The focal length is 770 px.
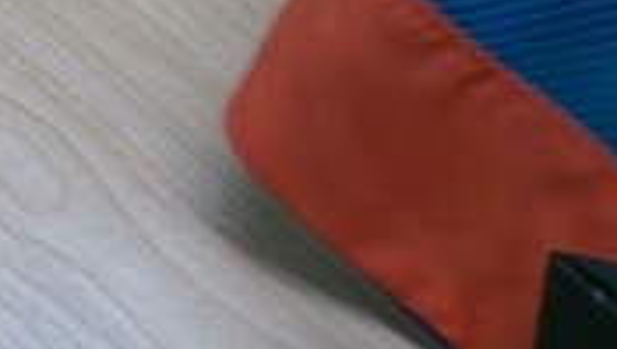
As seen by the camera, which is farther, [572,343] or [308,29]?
[308,29]

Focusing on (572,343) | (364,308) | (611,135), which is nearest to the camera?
(572,343)

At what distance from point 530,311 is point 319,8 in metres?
0.06

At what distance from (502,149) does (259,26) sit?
0.07m

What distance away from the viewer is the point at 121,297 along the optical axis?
0.13 meters

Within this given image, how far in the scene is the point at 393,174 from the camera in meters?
0.13

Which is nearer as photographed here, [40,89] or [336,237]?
[336,237]

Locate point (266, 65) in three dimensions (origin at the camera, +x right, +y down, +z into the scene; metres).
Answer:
(-0.007, -0.018, 0.128)

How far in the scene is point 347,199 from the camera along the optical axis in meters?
0.13

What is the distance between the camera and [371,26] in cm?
11.8

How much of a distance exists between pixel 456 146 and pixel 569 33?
21 mm

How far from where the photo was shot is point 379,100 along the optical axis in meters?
0.12

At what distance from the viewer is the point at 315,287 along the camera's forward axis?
0.14 metres

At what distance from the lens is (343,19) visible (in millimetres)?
120

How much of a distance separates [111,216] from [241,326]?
32 mm

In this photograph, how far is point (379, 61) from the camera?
0.12 m

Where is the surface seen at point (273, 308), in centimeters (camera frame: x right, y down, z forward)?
(-0.6, 2.4, 13.6)

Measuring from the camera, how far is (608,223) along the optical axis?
11.7 centimetres

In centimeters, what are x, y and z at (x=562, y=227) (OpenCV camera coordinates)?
(3.6, 0.8, 12.1)

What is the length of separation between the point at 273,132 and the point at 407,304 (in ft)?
0.12

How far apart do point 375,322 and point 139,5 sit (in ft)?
0.29

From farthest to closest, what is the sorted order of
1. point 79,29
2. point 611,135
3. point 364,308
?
point 79,29
point 364,308
point 611,135

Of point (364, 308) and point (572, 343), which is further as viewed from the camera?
point (364, 308)
